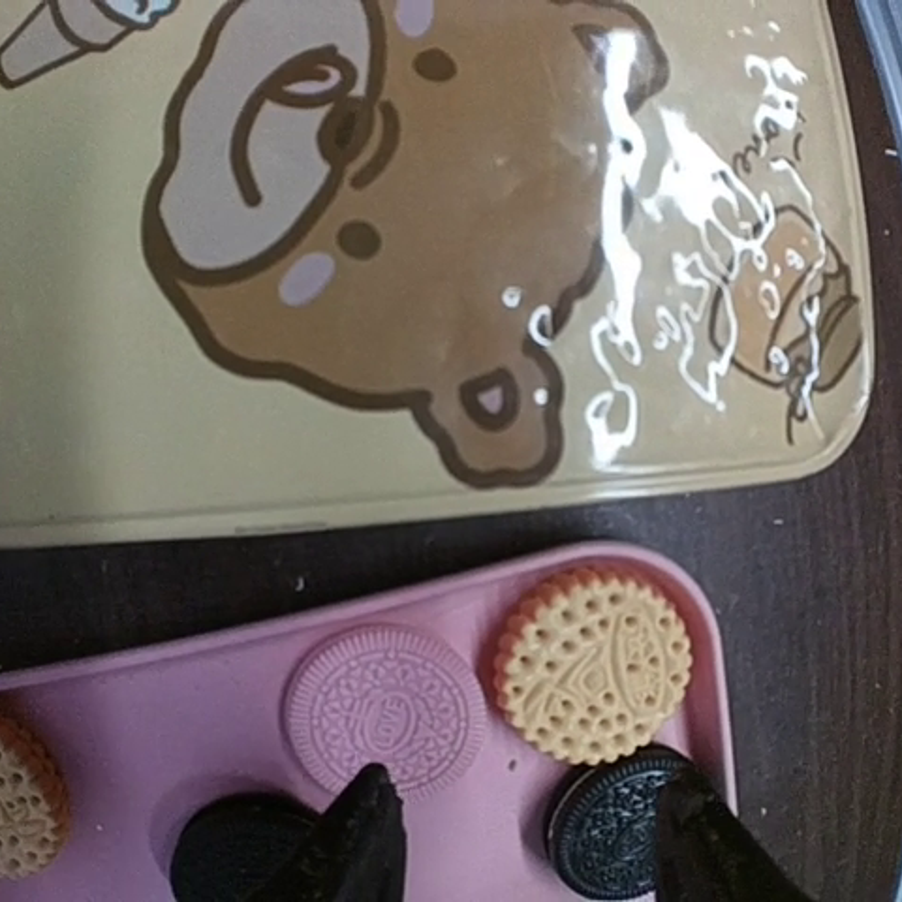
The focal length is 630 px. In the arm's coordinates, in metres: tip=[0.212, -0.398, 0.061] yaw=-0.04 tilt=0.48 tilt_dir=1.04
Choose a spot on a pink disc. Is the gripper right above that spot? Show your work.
Pink disc: at (382, 694)
Where the gripper would land: (482, 704)
Error right in the image ≈ -0.022 m
Error up in the image ≈ 0.004 m
Image right, in the arm's axes = (cos(yaw), sin(yaw)) = (cos(-0.04), sin(-0.04)) = (0.999, -0.040)
Image up, in the arm's axes = (-sin(yaw), cos(yaw)) = (0.040, 0.999)
Move = error right × image right + error up × image up = -0.022 × (0.999, -0.040) + 0.004 × (0.040, 0.999) = (-0.022, 0.005) m
Target = tip + move = (0.212, -0.398) + (-0.022, 0.005) = (0.190, -0.393) m
Length of the move = √((-0.022)² + 0.005²) = 0.023 m
Lined up (within 0.02 m)? 0.023 ≥ 0.02, so no
